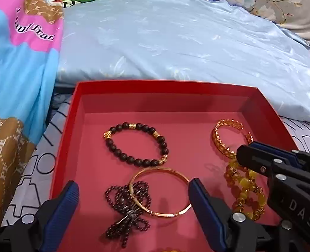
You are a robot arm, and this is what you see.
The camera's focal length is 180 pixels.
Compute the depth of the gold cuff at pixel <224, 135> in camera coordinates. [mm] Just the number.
223
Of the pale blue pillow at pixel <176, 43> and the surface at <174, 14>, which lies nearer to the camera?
pale blue pillow at pixel <176, 43>
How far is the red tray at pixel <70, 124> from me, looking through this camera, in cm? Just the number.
15.4
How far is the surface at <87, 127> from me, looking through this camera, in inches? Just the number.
8.1
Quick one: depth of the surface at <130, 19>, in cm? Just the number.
39.2
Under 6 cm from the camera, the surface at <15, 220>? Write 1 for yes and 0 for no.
0
